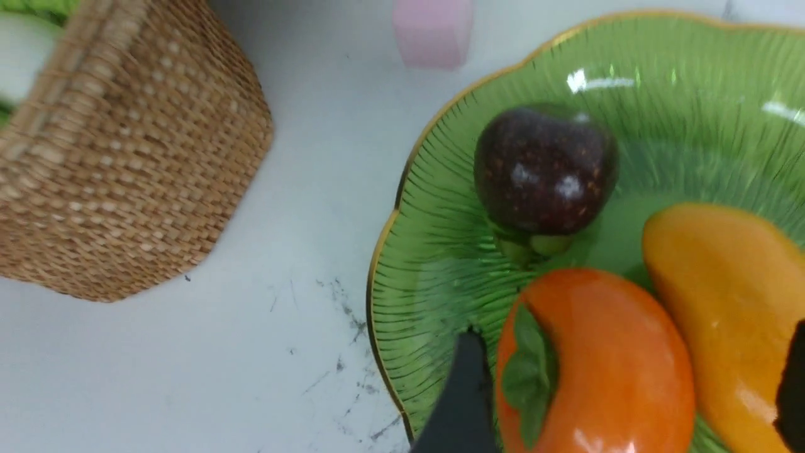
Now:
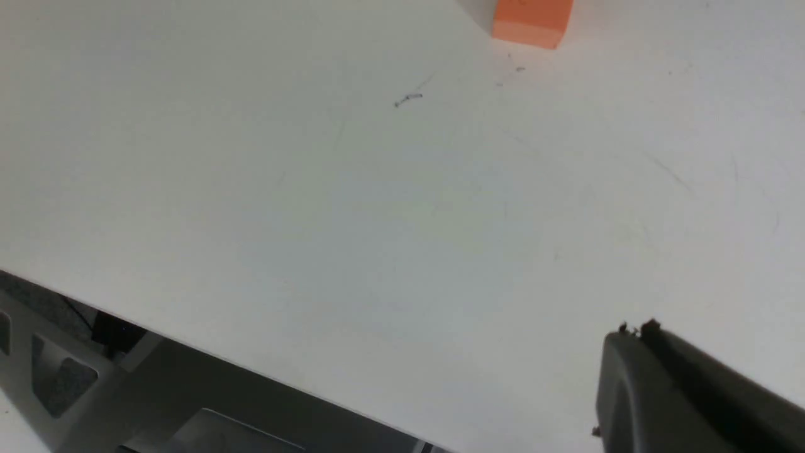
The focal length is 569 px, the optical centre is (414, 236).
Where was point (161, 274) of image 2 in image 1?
out of view
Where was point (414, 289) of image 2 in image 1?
out of view
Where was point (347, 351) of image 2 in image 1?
out of view
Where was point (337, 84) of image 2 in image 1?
out of view
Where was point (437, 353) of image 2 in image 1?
out of view
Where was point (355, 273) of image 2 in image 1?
out of view
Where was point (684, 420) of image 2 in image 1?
on the gripper
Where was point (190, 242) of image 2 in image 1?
out of view
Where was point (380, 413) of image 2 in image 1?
out of view
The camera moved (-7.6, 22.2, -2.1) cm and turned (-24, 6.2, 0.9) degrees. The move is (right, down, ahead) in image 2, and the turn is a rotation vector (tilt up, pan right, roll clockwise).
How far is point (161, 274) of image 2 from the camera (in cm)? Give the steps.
In image 1: out of view, so can't triangulate
Depth by eye ≈ 34.4 cm
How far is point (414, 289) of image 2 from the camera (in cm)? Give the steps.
In image 1: out of view, so can't triangulate
Depth by eye ≈ 32.7 cm
